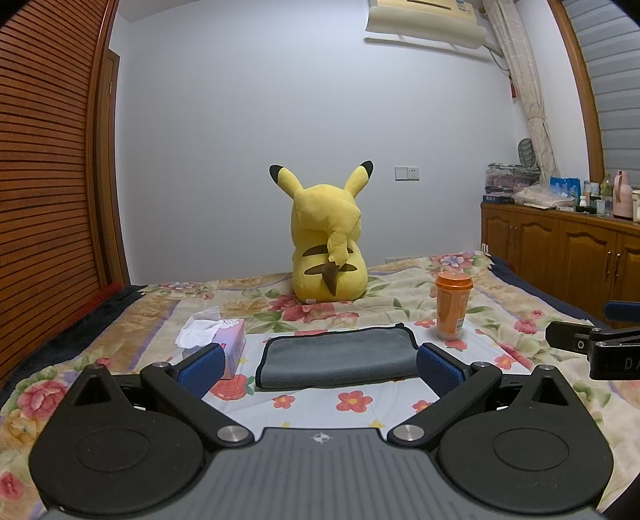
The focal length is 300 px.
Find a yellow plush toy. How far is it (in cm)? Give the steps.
Location: (330, 269)
Opposite edges: (322, 184), (327, 301)
Apparent span = √((327 − 322)² + (301 − 184)²) = 117 px
True span ≈ 35.5 cm
Depth = focal length × true span ÷ apparent span = 300 × 35.5 ÷ 117 = 91.0 cm
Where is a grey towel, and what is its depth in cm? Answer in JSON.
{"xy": [374, 354], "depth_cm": 53.6}
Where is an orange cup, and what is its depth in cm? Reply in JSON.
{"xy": [454, 287], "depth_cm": 55.4}
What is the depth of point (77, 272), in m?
0.691
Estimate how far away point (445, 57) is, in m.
1.621
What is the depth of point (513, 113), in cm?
174.0
